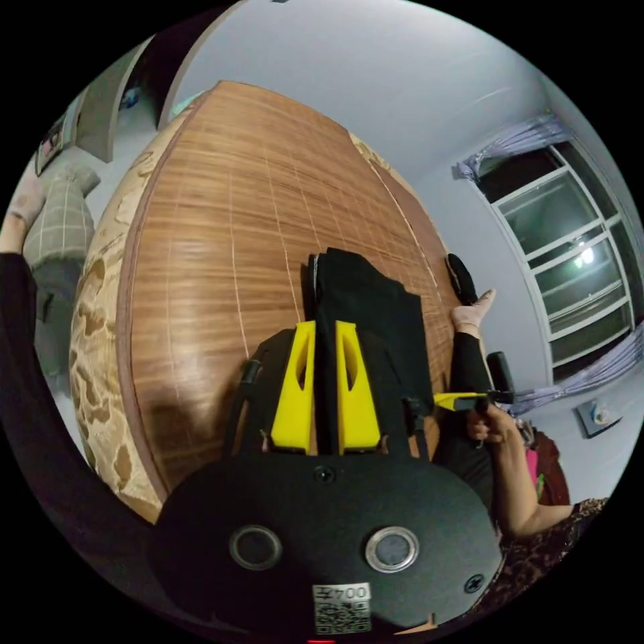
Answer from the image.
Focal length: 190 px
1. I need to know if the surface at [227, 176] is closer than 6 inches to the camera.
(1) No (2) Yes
1
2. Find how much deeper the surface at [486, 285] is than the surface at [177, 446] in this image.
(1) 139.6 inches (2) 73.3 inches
2
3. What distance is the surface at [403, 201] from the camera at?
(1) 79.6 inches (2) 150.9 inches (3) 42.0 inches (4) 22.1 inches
3
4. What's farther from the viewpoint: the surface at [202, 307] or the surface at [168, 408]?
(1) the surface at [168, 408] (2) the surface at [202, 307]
2
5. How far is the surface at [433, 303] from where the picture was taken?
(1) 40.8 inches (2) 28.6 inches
2
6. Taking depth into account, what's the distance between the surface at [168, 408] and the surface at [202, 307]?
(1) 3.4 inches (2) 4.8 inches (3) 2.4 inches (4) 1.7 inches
2
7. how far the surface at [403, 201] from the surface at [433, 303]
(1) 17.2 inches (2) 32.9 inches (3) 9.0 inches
2
